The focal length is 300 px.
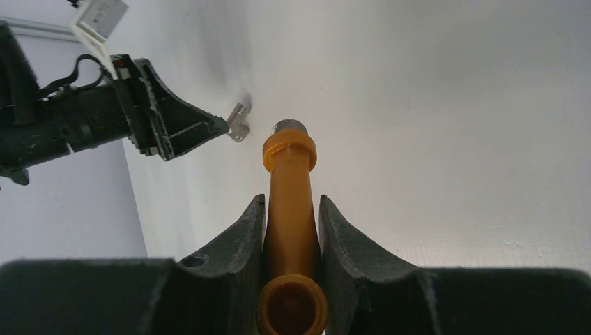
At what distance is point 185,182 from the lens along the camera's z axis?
1.883 ft

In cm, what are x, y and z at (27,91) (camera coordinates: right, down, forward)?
(-22.7, -6.4, 25.0)

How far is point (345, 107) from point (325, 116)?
1.07 inches

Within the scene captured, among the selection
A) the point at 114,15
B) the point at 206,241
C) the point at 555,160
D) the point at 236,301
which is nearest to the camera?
the point at 236,301

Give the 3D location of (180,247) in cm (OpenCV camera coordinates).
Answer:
(-25.2, 17.0, 64.1)

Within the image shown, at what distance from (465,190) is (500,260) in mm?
58

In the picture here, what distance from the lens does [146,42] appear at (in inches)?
23.72

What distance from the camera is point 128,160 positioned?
783 millimetres

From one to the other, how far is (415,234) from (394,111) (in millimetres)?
114

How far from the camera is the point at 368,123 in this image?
29.0cm

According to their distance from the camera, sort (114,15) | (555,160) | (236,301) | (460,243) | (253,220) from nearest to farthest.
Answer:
(236,301) → (253,220) → (555,160) → (460,243) → (114,15)

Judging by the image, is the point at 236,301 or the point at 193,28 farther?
the point at 193,28

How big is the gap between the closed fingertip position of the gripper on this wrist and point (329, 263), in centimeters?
6.2

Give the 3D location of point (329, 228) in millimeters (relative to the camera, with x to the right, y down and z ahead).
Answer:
(11, 20, 101)

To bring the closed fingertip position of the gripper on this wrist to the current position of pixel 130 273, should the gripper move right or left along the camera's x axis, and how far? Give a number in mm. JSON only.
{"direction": "left", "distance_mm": 17}

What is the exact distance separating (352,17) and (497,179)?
0.622 feet

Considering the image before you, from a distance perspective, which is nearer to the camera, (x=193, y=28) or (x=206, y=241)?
(x=193, y=28)

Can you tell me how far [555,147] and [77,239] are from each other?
92.0cm

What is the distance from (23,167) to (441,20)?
380 mm

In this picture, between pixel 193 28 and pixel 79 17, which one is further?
pixel 193 28

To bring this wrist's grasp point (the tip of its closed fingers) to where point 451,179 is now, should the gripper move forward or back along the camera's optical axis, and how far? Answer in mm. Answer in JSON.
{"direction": "forward", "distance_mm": 95}

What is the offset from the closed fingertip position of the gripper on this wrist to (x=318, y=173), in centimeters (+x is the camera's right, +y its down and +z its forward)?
(2.4, -1.0, 19.3)

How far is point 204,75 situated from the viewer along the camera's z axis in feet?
1.56

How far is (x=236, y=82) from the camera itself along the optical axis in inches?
16.57

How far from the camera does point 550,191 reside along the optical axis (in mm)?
202

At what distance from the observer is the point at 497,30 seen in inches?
8.21

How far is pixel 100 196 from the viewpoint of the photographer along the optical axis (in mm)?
784
